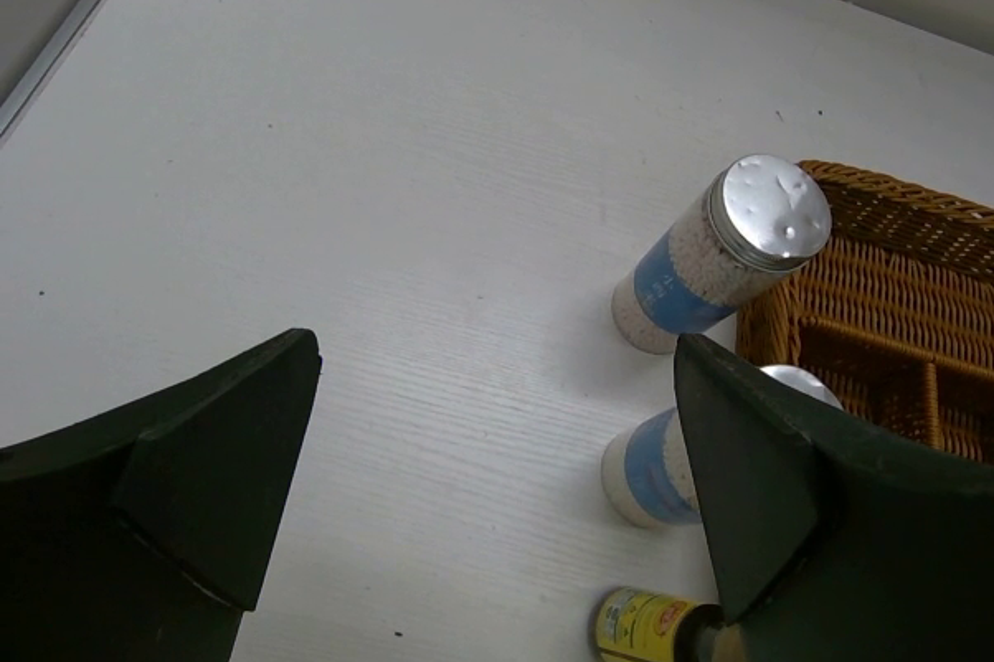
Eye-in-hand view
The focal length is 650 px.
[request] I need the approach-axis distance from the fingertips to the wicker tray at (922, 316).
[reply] 19.5 cm.
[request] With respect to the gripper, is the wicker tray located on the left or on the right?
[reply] Right.
